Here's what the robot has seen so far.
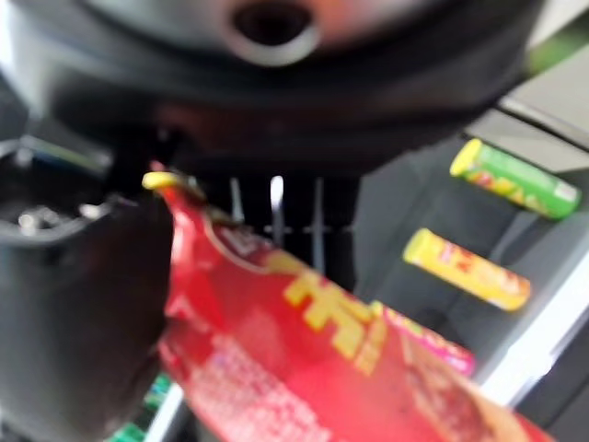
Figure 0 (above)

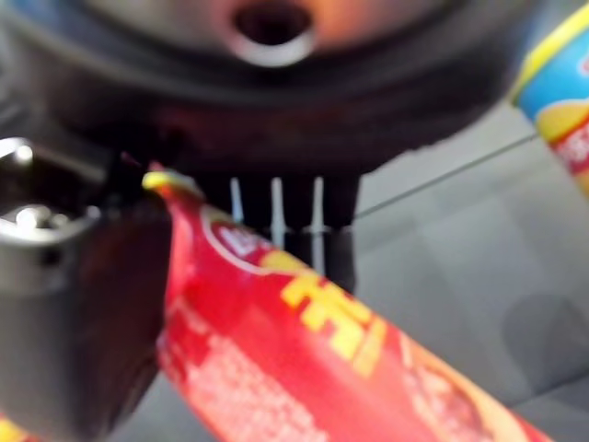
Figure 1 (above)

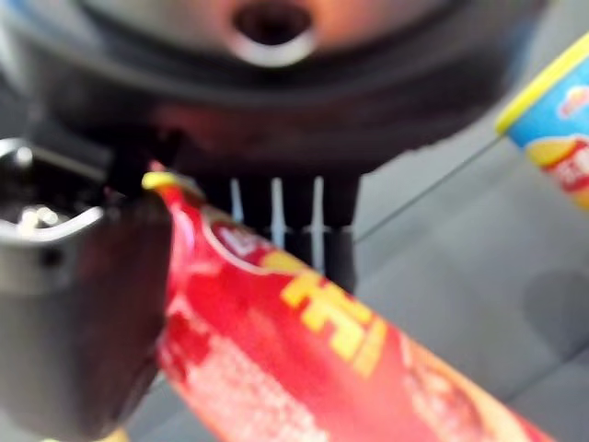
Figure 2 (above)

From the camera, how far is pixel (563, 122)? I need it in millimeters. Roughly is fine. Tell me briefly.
142 mm.
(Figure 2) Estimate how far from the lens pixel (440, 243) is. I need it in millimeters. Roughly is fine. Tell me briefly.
Roughly 295 mm from the viewpoint.
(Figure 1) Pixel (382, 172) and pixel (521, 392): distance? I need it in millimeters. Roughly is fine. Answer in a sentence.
My estimate is 228 mm.
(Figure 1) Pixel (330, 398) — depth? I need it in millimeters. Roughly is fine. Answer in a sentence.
I'd say 65 mm.
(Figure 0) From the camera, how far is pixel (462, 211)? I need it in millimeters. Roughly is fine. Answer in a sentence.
It's roughly 546 mm from the lens.
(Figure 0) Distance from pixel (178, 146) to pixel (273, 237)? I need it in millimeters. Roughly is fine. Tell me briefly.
Around 51 mm, point to point.
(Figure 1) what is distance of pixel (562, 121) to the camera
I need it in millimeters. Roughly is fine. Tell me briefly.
Somewhere near 127 mm.
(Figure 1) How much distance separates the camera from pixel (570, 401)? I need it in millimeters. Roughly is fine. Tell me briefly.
Somewhere near 208 mm.
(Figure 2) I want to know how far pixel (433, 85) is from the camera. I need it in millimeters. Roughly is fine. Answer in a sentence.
I'd say 51 mm.
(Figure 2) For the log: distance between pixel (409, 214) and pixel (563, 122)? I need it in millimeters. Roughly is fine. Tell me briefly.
170 mm
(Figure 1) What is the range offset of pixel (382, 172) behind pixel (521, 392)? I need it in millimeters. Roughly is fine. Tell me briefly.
By about 80 mm.
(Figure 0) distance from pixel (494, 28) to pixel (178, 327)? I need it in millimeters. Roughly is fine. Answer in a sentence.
The distance is about 89 mm.
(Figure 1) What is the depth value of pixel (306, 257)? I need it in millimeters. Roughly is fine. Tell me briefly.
106 mm.
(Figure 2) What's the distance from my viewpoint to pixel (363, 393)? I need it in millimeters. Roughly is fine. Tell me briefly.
Estimated at 64 mm.
